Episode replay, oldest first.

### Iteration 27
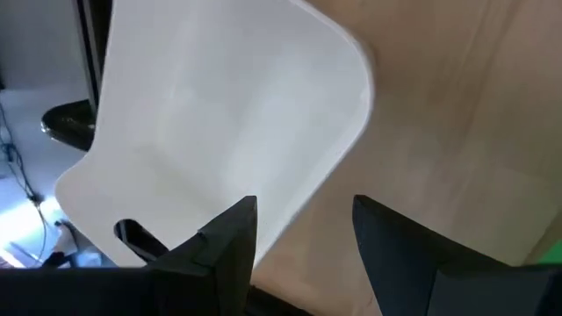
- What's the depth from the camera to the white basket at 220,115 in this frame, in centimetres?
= 20.8
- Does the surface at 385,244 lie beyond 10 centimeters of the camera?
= no
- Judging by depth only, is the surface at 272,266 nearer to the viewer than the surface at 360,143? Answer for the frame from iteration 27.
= no
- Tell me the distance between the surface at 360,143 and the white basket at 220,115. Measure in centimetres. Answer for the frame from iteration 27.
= 10.1

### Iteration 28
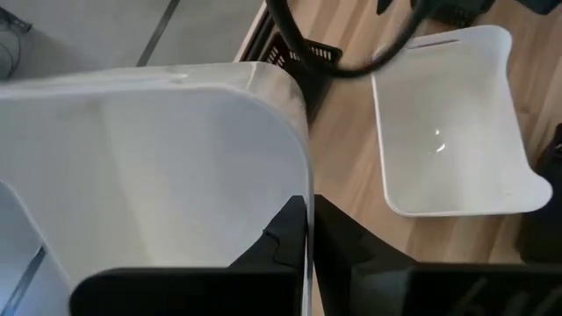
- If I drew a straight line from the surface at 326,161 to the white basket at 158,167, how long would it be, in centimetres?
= 28.0
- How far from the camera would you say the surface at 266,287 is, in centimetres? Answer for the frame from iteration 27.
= 26.6
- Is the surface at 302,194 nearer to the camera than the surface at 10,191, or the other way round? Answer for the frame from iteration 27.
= surface at 302,194

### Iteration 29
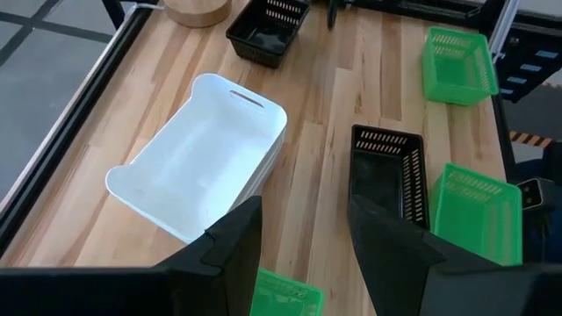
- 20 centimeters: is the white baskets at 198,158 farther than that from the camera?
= yes
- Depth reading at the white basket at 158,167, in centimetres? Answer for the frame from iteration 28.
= 17.1
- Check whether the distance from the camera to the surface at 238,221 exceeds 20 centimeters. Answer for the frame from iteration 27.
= no

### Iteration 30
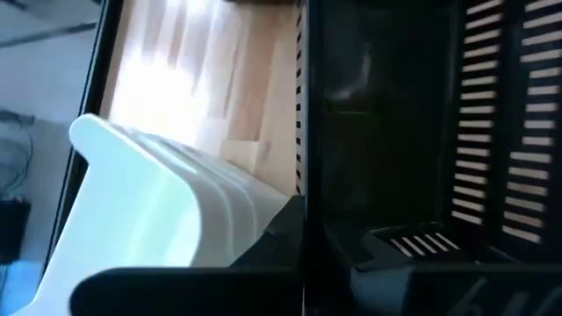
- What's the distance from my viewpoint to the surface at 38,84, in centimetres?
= 224.4

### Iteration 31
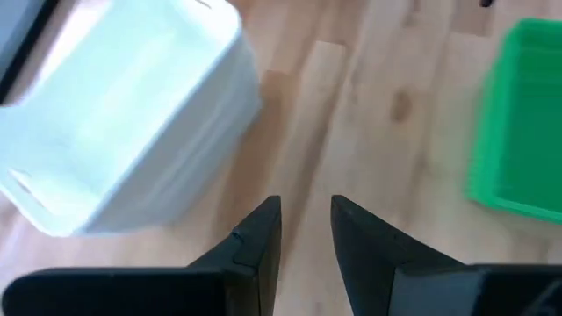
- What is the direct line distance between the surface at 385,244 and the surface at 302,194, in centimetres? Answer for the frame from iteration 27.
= 12.3
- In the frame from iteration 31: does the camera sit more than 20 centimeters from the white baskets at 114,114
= yes
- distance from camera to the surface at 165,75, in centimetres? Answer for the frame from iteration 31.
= 30.2
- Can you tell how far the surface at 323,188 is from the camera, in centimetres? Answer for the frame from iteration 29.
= 45.3
